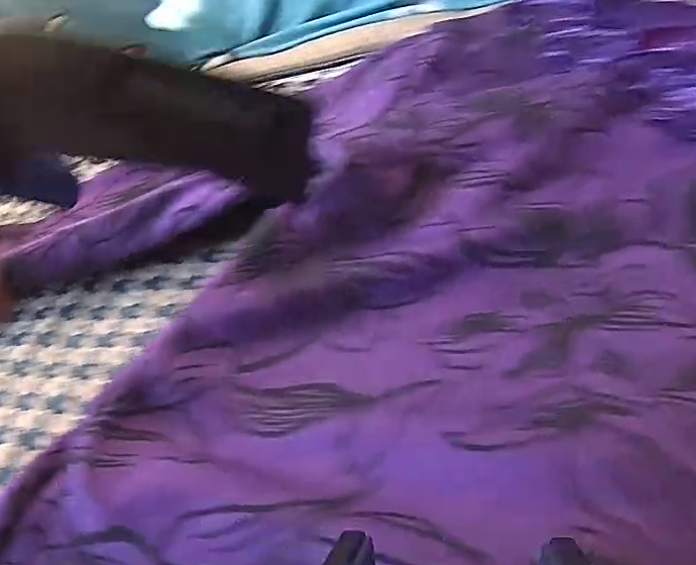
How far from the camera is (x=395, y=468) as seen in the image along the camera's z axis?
225 mm

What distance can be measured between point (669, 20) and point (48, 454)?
1.357 feet

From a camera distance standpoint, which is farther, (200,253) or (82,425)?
(200,253)

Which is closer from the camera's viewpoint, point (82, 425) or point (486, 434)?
point (486, 434)

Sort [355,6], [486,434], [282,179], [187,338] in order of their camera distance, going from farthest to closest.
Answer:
[355,6]
[187,338]
[486,434]
[282,179]

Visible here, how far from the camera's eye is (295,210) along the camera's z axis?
340mm

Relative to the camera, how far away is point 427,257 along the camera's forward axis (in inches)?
11.93

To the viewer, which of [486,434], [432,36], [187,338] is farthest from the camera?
[432,36]

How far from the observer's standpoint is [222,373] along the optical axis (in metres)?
0.286

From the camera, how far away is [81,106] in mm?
141

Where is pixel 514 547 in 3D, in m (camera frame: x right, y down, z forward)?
(0.043, 0.070, 0.187)

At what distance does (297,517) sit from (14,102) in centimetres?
14.5

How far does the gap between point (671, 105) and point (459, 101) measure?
0.110 meters

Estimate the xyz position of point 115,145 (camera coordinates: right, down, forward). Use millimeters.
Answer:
(-48, -29, 149)

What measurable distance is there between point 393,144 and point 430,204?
1.64 inches

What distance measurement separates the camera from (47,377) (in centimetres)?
34.6

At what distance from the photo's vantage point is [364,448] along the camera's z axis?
9.30 inches

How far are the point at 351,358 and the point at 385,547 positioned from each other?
0.292 feet

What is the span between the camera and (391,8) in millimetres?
560

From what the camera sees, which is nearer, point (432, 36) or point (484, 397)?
point (484, 397)

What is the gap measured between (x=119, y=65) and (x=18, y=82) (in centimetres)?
2.1

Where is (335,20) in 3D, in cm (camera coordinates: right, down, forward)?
(-1.4, -21.0, 58.0)

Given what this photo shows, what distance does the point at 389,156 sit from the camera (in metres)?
0.355
